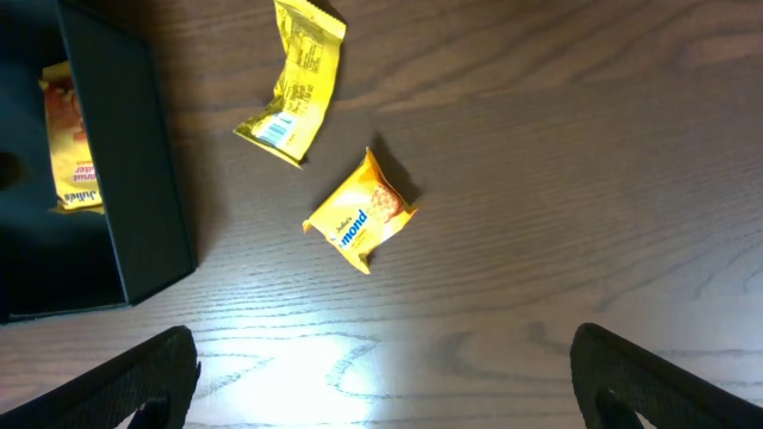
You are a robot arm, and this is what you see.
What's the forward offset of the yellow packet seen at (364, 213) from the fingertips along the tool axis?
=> Roughly 0.178 meters ahead of the tips.
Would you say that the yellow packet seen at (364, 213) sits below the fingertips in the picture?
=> No.
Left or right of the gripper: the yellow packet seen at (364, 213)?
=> Hmm, left.
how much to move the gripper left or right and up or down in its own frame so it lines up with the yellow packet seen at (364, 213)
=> The gripper should go 0.011 meters left and 0.044 meters down.
